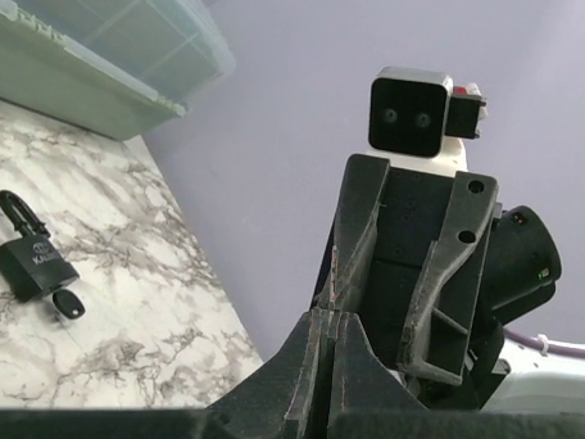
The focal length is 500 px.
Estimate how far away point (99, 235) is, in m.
0.565
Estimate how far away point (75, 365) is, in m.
0.421
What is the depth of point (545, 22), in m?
0.799
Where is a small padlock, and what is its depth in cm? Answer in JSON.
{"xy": [35, 268], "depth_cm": 40.1}
